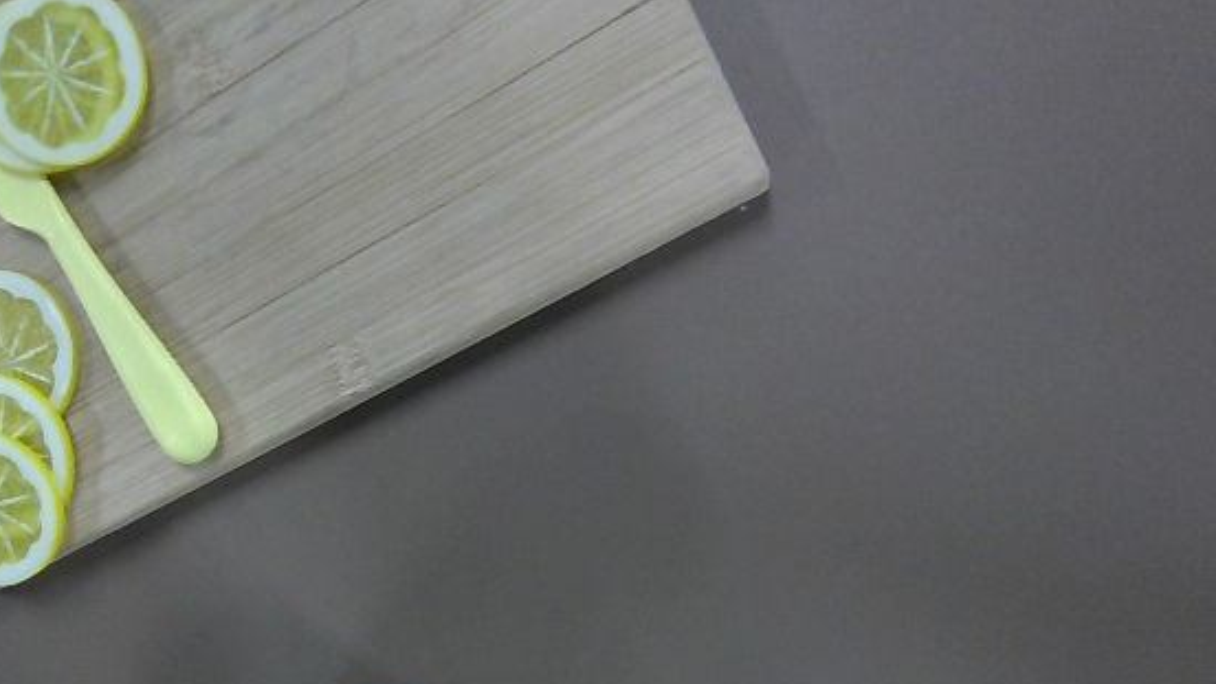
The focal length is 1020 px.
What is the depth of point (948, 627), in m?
0.318
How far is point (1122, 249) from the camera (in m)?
0.294
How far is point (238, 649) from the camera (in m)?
0.379
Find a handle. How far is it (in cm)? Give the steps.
Location: (157, 385)
Edges: (48, 223), (203, 455)
Span in the image = √((203 − 48)² + (455 − 223)²) = 279 px
True span ≈ 9.6 cm
Distance = focal length × true span / span in the image = 1020 × 9.6 / 279 = 35.1 cm
